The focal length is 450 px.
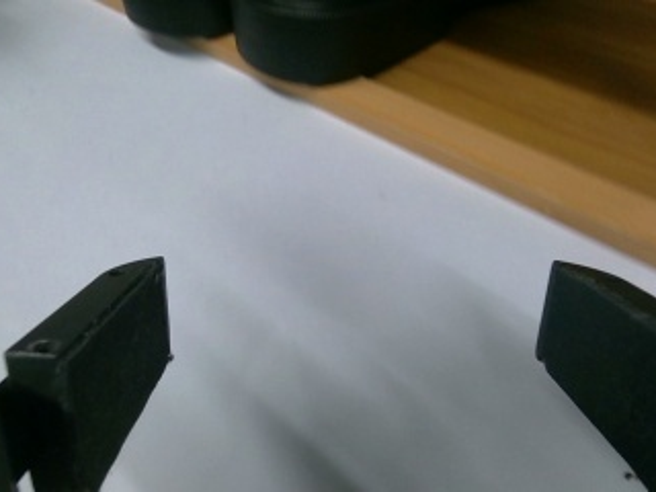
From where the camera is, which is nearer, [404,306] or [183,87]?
[404,306]

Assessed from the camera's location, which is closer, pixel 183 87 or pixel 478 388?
pixel 478 388

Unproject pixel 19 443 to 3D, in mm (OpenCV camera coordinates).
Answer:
(-42, 27, 58)

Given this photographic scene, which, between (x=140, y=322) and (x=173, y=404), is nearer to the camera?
(x=140, y=322)

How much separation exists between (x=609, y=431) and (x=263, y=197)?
135 millimetres

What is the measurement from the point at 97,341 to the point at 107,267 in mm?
111

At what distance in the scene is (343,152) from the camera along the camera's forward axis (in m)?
0.191

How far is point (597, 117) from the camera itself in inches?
7.52

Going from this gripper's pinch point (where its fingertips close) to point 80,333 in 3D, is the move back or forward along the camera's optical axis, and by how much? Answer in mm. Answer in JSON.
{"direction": "back", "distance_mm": 51}

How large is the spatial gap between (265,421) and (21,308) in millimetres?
100

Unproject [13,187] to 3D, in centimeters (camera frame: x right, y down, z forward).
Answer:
(-13.9, -2.6, 18.9)

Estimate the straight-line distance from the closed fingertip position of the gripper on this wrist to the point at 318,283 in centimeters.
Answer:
4.4

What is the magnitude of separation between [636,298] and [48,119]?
24.6cm

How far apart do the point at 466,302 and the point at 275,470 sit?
0.079m

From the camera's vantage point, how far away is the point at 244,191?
0.181 metres

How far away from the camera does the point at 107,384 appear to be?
6.7 cm

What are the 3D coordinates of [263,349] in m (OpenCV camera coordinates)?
(-0.021, 0.034, 0.143)

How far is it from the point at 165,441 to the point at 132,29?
23.4 centimetres

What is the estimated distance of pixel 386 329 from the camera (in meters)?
0.145

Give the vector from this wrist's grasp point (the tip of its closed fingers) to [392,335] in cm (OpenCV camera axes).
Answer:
(1.7, 2.0, 3.1)

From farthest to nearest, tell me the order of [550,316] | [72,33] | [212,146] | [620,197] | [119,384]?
[72,33], [212,146], [620,197], [550,316], [119,384]

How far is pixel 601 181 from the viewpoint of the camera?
0.544 ft

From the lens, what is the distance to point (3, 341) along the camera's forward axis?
0.486 feet

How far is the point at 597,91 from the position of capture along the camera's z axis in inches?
7.89

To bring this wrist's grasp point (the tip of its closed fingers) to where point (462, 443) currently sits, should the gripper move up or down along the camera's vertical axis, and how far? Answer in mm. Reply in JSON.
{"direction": "down", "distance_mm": 47}

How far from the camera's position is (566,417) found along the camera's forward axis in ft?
0.419

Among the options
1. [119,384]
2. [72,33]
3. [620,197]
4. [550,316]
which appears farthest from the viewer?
[72,33]
